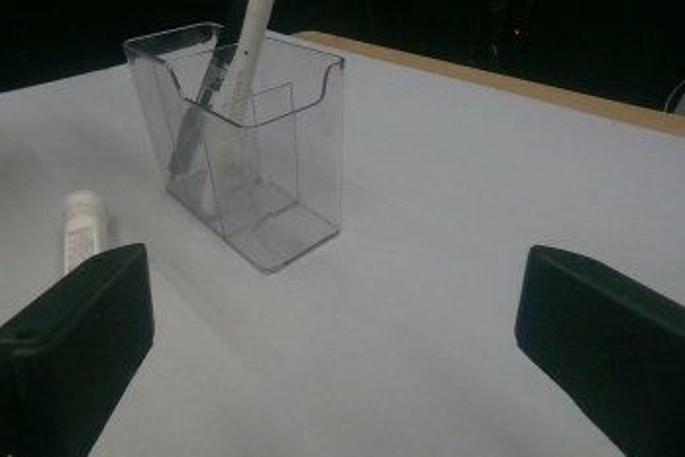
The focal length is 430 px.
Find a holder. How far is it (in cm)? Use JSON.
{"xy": [283, 148], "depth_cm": 19.6}
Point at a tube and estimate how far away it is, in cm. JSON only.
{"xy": [81, 230], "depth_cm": 23.6}
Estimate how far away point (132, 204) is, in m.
0.295
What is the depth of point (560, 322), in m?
0.080
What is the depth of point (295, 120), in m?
0.191
